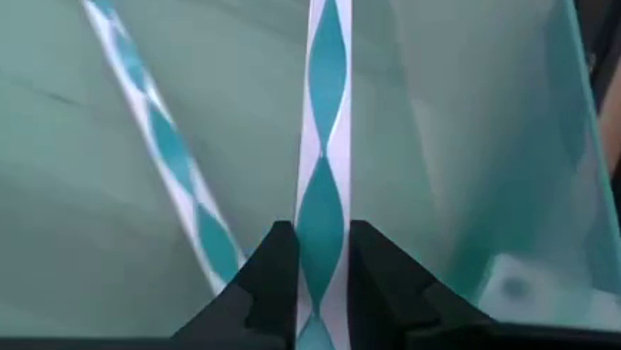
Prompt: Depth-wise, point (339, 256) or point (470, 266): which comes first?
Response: point (339, 256)

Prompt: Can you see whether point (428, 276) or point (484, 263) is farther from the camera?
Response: point (484, 263)

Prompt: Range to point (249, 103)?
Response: 6.0 inches

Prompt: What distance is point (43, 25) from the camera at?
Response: 5.3 inches

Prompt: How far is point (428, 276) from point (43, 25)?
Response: 5.2 inches

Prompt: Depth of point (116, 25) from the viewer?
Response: 5.5 inches

